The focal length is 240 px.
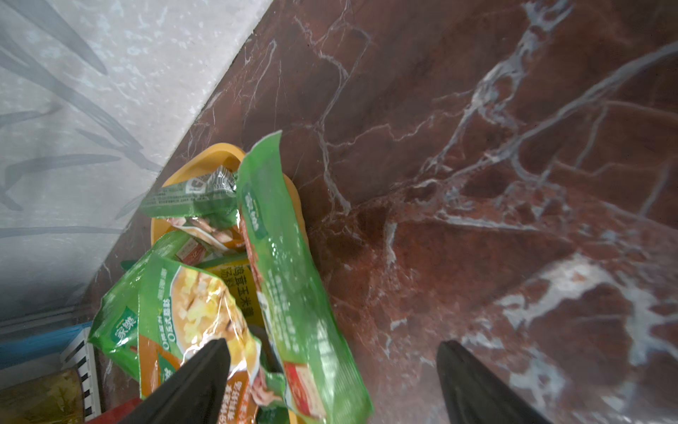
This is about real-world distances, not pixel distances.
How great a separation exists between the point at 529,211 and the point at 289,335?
147 mm

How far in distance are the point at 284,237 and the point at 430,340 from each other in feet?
0.420

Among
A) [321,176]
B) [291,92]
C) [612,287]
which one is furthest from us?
[291,92]

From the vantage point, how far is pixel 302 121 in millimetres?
227

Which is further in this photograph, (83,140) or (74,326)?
(74,326)

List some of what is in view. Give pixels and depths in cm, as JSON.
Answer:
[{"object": "long green packet", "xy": [290, 275], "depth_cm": 10.5}]

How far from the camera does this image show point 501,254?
143 mm

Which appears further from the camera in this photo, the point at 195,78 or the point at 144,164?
the point at 144,164

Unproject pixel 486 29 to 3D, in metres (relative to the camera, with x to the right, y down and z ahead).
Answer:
(0.098, -0.108, 0.150)

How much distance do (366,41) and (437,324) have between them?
20.8 centimetres

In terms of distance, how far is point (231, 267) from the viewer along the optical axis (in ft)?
0.693

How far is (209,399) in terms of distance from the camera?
0.082 metres

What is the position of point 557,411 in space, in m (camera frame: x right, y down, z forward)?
(0.123, 0.099, 0.129)

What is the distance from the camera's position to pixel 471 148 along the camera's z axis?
15.3cm

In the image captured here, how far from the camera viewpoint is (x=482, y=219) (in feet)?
0.488

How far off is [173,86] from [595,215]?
0.429m

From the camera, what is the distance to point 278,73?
0.803 feet

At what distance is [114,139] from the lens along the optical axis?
34.1 centimetres
